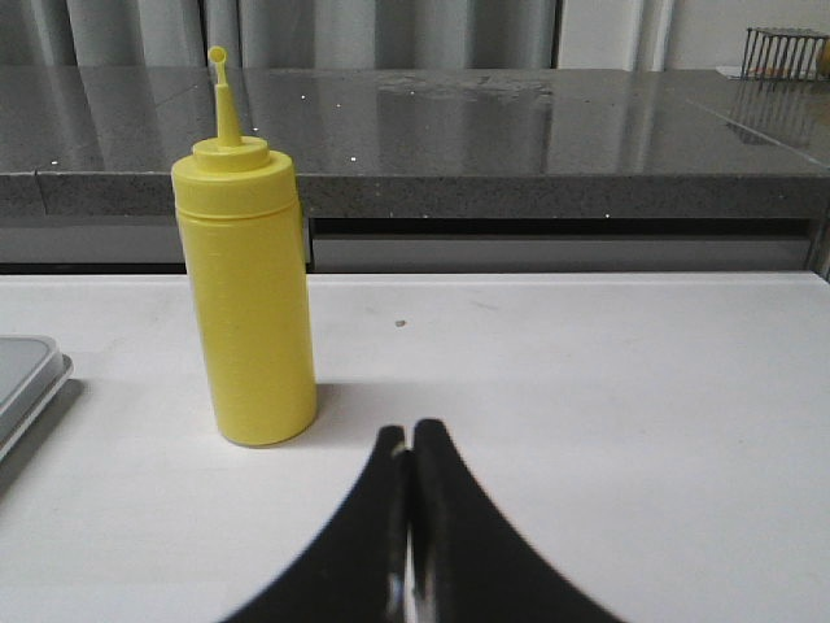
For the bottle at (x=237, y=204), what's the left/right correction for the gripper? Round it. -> Close to 9 cm to the left.
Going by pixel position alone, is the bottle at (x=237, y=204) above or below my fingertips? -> In the image, the bottle at (x=237, y=204) is above the fingertips.
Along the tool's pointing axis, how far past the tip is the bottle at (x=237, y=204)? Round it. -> 21 cm forward.
